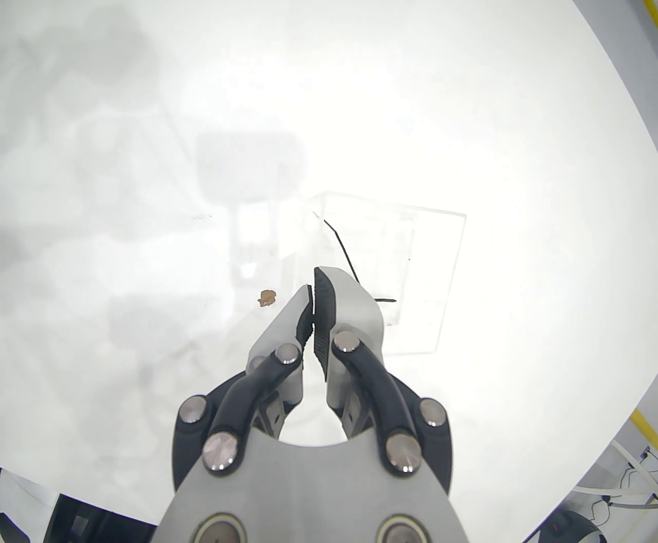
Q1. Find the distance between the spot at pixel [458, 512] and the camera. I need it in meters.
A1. 0.285 meters

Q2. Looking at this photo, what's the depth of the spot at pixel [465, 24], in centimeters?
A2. 17.1 centimeters

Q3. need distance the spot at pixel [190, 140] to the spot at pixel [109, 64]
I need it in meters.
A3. 0.064 meters

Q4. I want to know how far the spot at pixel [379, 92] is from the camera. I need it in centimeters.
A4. 17.2 centimeters

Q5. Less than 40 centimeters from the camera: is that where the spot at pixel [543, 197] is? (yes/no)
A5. yes

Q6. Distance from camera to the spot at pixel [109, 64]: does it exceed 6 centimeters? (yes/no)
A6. yes

